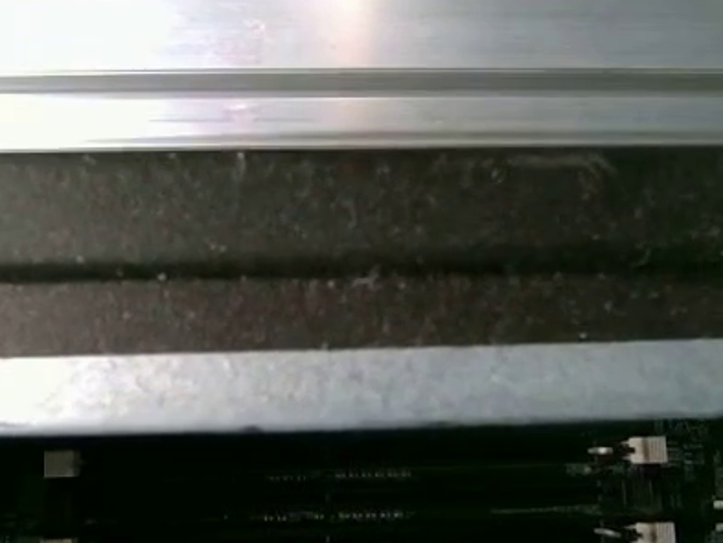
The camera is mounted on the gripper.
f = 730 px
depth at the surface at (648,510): 18.8 centimetres
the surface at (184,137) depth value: 22.7 centimetres
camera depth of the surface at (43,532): 16.3 centimetres
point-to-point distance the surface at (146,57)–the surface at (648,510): 19.9 centimetres
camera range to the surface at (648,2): 24.8 centimetres
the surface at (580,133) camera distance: 23.4 centimetres
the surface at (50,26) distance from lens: 23.4 centimetres
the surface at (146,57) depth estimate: 23.3 centimetres
